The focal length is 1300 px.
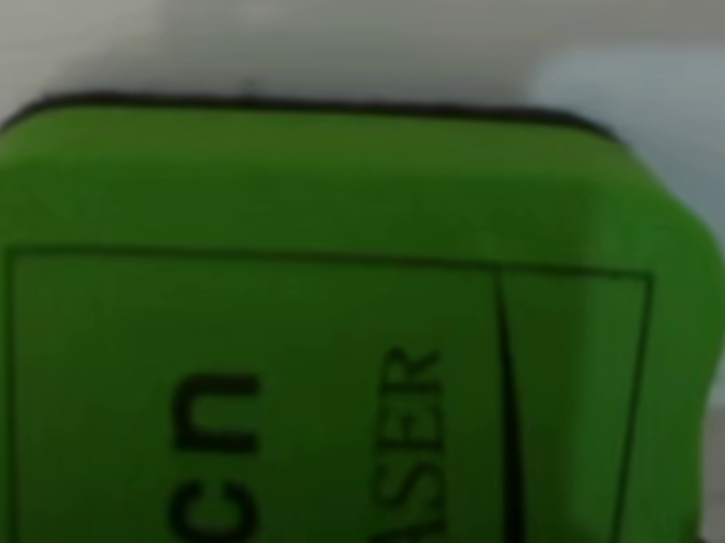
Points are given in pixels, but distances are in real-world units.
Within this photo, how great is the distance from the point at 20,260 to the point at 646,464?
4.7cm

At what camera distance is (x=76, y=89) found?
10.8 centimetres

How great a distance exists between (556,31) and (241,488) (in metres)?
0.045

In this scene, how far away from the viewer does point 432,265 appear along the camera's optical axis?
9.1cm

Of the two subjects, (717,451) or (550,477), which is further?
(717,451)

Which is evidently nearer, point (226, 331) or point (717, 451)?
point (226, 331)

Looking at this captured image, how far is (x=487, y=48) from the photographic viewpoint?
109mm

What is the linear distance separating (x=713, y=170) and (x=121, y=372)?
2.17 inches

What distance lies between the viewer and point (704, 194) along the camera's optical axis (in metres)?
0.116

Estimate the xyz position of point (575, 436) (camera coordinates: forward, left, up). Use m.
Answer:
(0.095, -0.015, -0.012)

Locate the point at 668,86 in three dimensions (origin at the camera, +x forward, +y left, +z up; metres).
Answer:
(0.112, -0.025, 0.015)

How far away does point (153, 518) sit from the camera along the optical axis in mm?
94

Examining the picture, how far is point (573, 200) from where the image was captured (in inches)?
3.57

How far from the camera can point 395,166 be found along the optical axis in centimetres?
9.0

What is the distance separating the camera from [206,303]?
90 mm

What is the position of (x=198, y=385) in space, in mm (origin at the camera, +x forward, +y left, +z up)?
(92, 12, -8)

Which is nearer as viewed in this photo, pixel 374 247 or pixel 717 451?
pixel 374 247

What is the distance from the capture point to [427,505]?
3.78 inches

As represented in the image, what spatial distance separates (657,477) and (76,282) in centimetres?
4.4
